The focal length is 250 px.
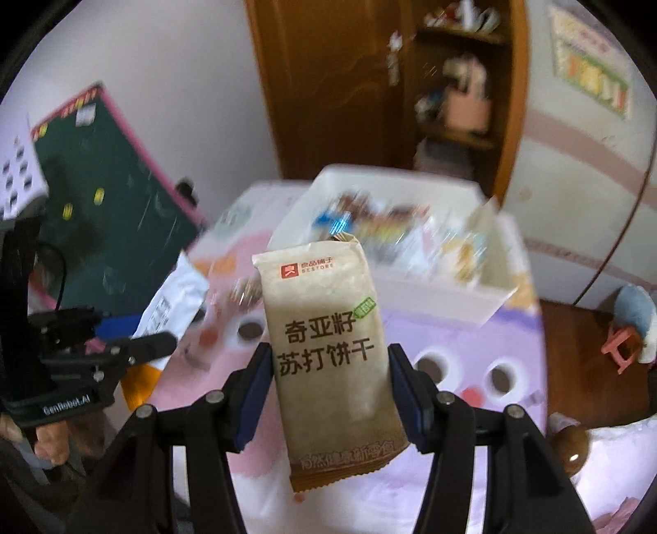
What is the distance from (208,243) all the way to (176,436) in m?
0.50

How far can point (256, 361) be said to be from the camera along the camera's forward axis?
9.8 cm

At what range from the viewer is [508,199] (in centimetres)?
73.6

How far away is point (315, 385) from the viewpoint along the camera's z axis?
0.337ft

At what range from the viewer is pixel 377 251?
30.9cm

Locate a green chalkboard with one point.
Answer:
(111, 230)

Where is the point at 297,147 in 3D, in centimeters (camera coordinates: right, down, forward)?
(-21.9, -91.7, 151.5)

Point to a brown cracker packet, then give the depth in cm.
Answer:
[329, 349], 10.9 cm

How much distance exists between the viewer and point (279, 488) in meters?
0.20

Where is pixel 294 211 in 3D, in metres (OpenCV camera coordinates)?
(-0.053, -0.108, 0.368)

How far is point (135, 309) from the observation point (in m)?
0.53

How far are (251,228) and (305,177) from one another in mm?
1351

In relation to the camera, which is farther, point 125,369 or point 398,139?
point 398,139

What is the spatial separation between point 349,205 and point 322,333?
360 millimetres

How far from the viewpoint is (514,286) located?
0.23 meters

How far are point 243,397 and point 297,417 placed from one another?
0.105 feet

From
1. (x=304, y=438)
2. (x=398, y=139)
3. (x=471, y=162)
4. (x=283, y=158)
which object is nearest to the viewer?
(x=304, y=438)

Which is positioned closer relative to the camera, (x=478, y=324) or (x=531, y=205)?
(x=478, y=324)

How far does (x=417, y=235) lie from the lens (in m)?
0.29
